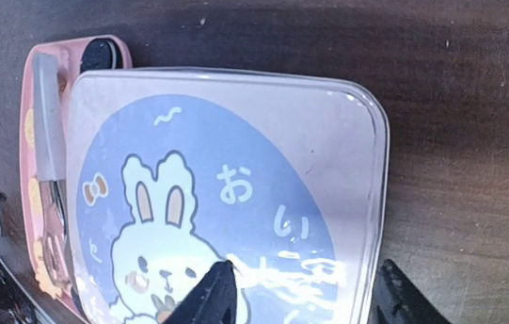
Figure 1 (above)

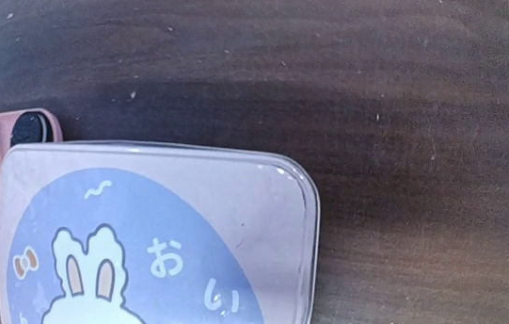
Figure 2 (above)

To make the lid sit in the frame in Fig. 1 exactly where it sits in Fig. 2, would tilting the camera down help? No.
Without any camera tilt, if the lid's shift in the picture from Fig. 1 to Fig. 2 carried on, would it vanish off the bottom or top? Bottom.
